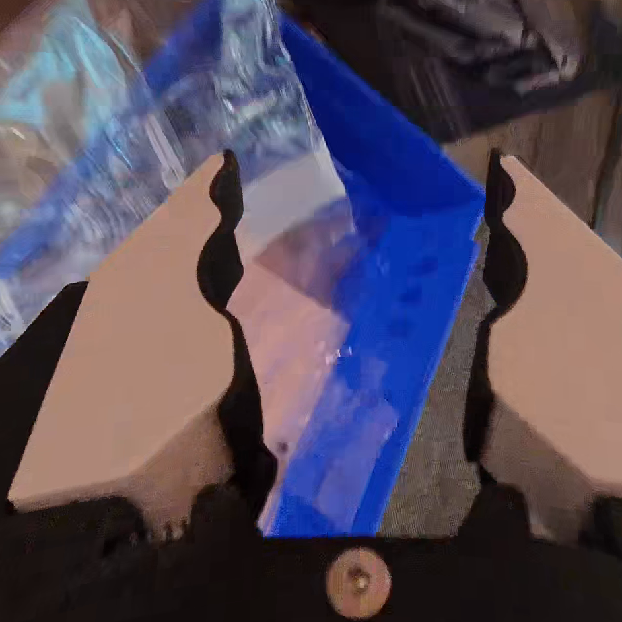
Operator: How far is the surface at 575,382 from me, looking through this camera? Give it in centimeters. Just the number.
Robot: 7.3
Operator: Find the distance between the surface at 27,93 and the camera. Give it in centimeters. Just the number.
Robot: 18.6
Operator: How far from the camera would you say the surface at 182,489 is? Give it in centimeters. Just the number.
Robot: 7.3
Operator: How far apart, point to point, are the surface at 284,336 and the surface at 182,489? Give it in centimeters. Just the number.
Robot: 28.9
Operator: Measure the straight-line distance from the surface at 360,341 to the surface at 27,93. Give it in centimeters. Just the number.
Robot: 24.6
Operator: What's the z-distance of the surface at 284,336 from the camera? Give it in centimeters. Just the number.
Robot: 36.2
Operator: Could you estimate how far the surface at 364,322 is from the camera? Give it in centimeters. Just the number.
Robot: 37.9
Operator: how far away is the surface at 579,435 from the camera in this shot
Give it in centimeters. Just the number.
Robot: 6.8
